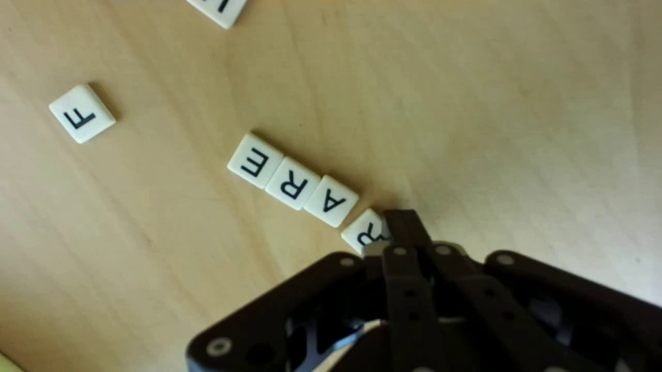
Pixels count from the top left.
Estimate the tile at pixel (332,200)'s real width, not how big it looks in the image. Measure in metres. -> about 0.018 m
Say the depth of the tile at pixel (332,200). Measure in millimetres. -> about 164 mm
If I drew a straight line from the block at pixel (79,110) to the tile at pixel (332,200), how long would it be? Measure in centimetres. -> about 10.9 cm
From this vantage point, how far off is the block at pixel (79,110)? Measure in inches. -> about 6.0 in
